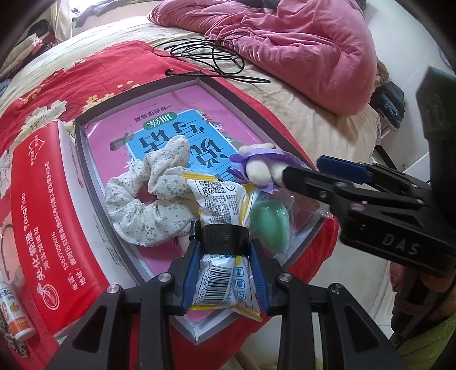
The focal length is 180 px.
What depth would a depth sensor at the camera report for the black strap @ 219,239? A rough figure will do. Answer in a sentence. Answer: It's 0.11 m away.
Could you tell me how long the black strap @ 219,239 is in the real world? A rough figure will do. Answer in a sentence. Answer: I make the black strap @ 219,239 about 0.03 m.
